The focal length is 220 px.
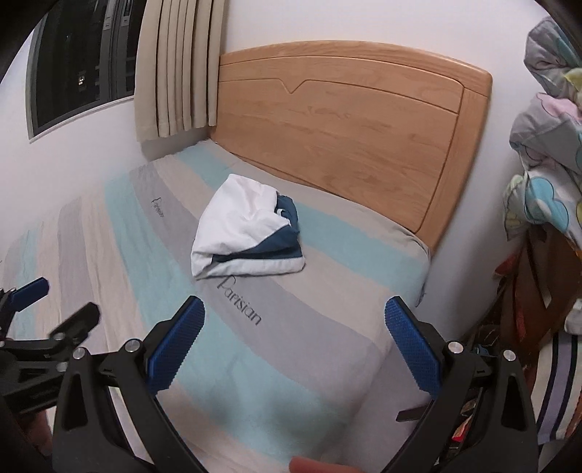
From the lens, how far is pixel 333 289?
49.4cm

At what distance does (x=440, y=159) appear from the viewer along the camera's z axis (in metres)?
0.511

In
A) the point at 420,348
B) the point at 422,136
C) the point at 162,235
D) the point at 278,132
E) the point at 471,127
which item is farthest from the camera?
the point at 278,132

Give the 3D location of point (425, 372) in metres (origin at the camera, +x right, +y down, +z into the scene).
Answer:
(0.050, 0.052, 0.064)

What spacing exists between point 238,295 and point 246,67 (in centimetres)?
98.8

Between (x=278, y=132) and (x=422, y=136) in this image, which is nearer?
(x=422, y=136)

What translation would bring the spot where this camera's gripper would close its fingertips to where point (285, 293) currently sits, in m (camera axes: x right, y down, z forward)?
(-0.023, 0.086, 0.351)

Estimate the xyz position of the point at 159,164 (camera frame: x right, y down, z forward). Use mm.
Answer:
(-717, -387, 983)

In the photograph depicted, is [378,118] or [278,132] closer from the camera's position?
[378,118]

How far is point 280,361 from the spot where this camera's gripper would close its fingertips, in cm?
30.4

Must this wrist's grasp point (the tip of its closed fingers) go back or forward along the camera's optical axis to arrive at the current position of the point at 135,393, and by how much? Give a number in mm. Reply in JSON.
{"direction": "back", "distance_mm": 89}

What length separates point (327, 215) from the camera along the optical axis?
0.714 metres

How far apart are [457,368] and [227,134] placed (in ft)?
4.210

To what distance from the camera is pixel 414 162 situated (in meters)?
0.569

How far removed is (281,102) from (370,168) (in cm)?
44.9

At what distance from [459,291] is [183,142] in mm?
1583

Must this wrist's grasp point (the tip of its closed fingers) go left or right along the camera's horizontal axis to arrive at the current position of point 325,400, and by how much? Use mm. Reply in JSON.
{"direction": "right", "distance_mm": 51}

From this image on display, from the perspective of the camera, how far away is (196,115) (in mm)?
1011

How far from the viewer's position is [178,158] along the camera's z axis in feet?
3.403

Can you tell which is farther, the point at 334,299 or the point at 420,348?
the point at 334,299

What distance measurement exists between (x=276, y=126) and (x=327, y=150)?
27.1 cm

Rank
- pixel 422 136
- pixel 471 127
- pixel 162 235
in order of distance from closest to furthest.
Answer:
pixel 471 127 → pixel 422 136 → pixel 162 235

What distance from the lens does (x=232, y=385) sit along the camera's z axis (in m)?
0.319

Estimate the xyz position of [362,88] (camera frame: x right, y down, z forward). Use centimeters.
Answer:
(21.0, -46.7, 56.7)

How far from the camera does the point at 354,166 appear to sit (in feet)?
2.346

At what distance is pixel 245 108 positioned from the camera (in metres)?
0.925

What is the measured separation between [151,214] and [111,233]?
0.593 feet
